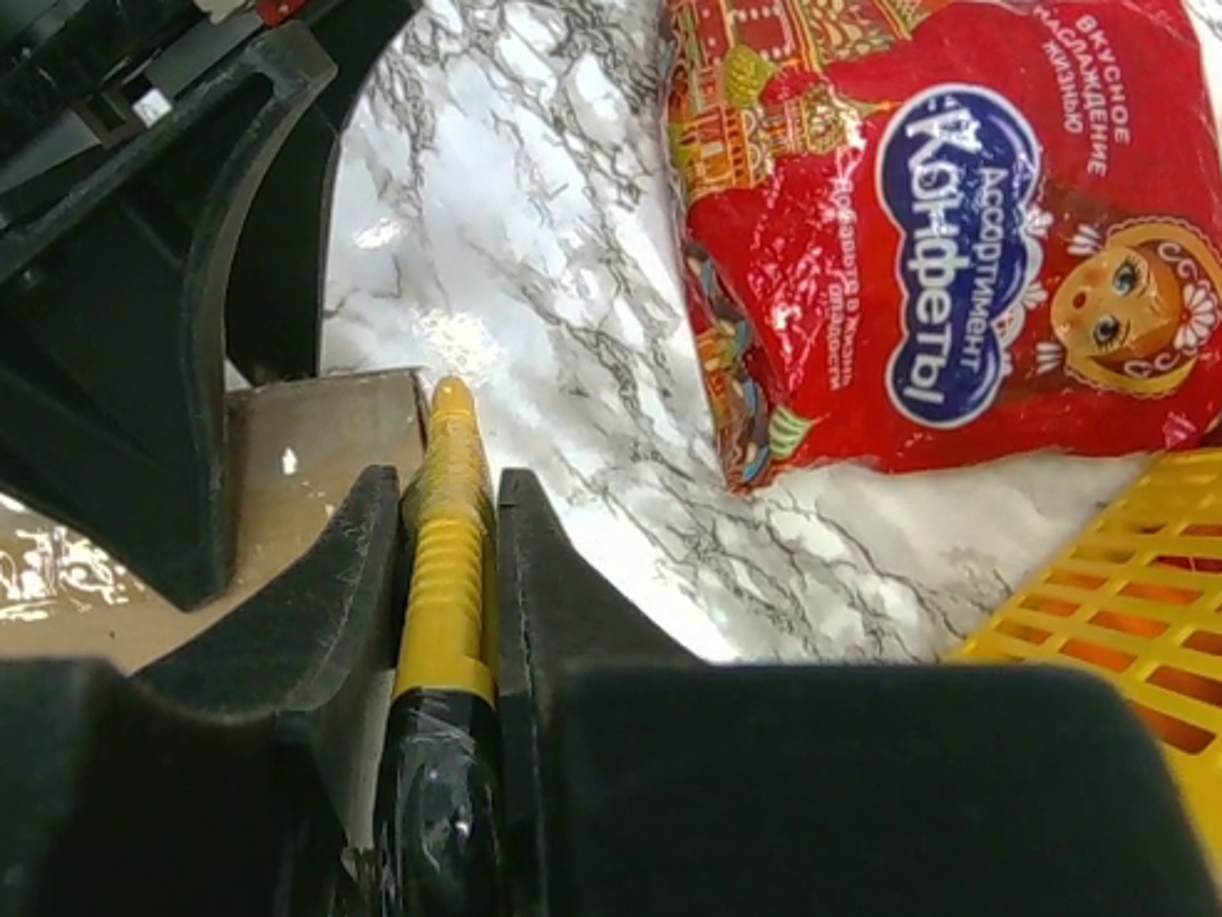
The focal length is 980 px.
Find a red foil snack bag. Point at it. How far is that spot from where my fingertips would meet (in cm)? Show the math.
Where the fingertips would meet: at (455, 492), depth ≈ 14.9 cm
Red foil snack bag: at (962, 257), depth ≈ 36.1 cm
Forward = object depth - fingertip depth = 36.1 - 14.9 = 21.2 cm
Right of the fingertips ≈ 18.0 cm
Down from the fingertips ≈ -5.9 cm
Distance = sqrt(forward^2 + right^2 + down^2) = sqrt(21.2^2 + 18.0^2 + (-5.9)^2) = 28.4 cm
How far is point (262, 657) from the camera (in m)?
0.080
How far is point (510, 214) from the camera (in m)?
0.407
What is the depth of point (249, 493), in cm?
21.0
